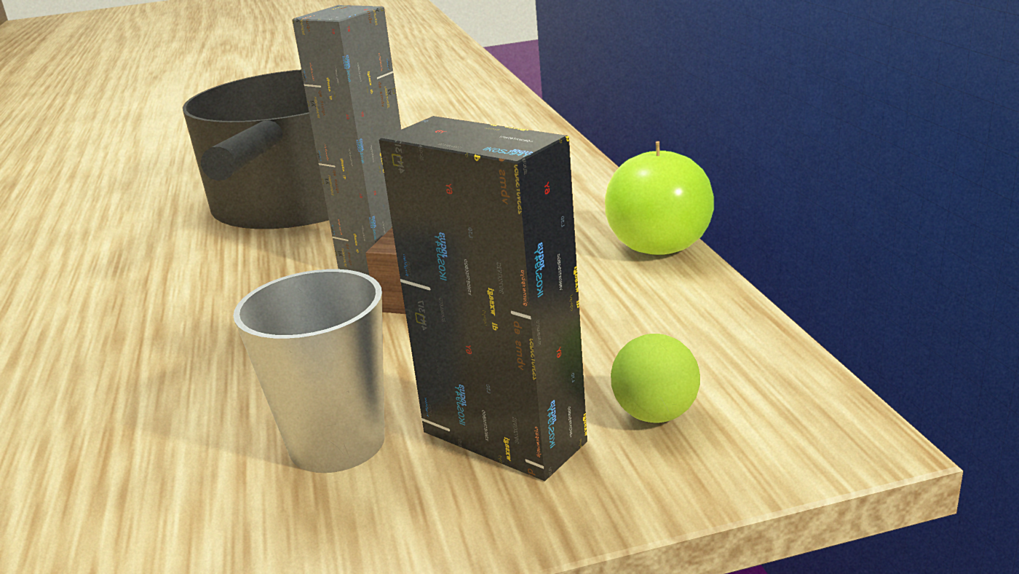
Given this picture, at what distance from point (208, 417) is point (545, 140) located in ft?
0.892

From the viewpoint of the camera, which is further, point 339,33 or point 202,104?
point 202,104

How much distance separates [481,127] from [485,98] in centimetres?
68.7

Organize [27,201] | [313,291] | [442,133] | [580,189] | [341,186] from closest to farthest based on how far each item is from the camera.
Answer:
[442,133], [313,291], [341,186], [580,189], [27,201]

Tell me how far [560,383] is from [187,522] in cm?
19.7

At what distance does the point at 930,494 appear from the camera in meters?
0.458

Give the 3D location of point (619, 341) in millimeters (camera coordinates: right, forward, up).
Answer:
(69, 590, -34)

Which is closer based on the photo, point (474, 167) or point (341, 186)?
point (474, 167)

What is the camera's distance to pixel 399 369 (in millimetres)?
583

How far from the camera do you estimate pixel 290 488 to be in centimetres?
48.7

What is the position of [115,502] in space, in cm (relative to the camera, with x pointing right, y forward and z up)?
(-20.3, 48.9, -11.1)

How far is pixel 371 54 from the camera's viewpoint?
0.641m

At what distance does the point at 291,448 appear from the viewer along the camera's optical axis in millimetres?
495

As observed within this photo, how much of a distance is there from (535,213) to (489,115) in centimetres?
65.8

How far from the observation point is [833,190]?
1.117m

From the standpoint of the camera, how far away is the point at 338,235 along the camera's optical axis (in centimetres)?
69.7

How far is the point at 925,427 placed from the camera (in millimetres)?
1027
